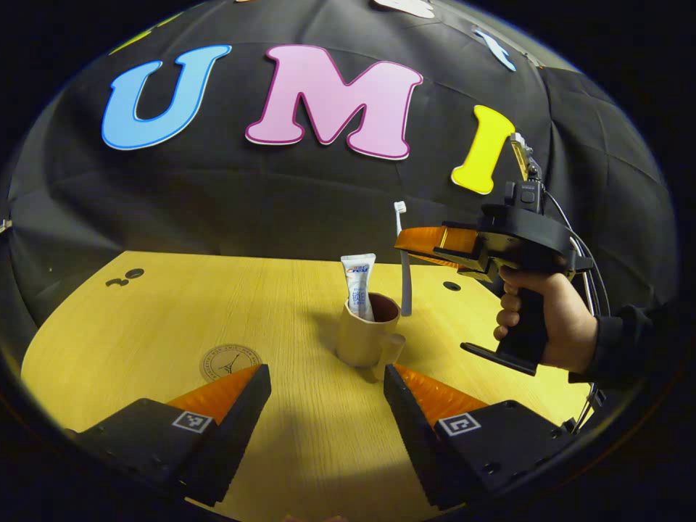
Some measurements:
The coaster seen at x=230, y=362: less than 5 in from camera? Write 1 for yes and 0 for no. 0
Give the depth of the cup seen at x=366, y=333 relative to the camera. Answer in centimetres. about 28.3 cm
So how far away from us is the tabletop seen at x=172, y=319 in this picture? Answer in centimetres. about 30.7 cm
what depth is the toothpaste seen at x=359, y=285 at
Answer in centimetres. about 29.7 cm
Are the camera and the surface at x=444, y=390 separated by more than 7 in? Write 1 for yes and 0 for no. 0
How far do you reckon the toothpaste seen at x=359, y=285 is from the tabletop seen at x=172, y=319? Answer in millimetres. about 330 mm
